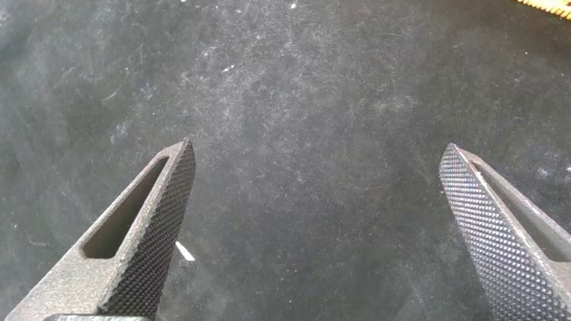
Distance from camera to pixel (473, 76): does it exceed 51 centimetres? No
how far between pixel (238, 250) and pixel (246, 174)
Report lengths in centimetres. 5.4 centimetres
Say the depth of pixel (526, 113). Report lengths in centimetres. 19.6 centimetres
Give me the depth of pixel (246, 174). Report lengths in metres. 0.247 metres
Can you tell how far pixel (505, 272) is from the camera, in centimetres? 8.5 centimetres
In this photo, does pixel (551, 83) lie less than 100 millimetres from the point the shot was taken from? No
